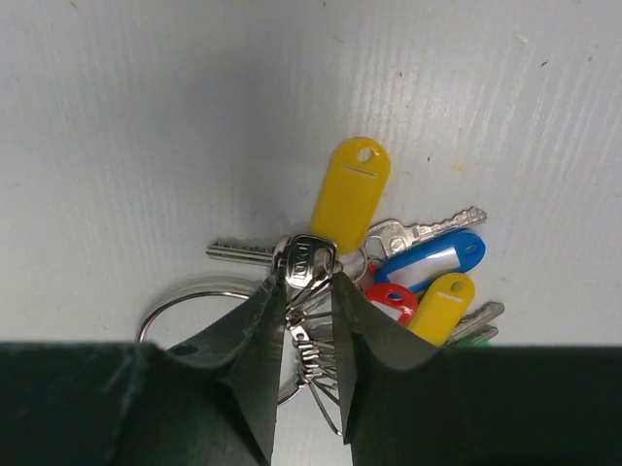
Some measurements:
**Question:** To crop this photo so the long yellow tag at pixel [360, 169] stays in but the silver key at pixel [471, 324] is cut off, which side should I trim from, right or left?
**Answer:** Right

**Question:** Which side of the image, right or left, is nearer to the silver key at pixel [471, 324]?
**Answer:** Right

